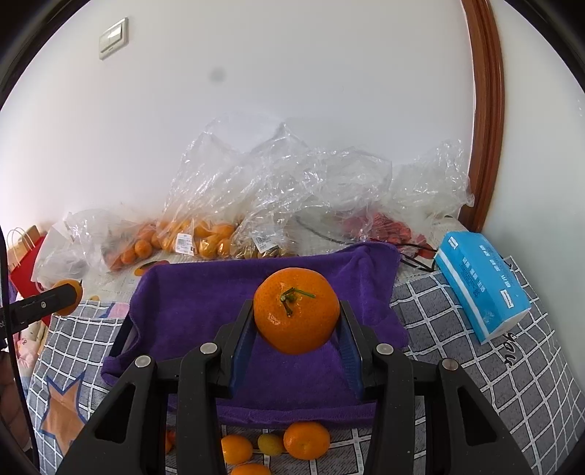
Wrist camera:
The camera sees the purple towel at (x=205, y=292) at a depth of 30.6 centimeters.
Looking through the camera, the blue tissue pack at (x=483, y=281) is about 19.6 centimeters away.
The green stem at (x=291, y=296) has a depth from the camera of 9.7 centimeters.
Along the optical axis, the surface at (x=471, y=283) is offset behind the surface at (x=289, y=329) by 12.4 centimeters.
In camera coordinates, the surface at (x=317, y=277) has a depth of 10.9 centimeters.
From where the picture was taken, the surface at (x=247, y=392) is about 19.3 centimeters away.
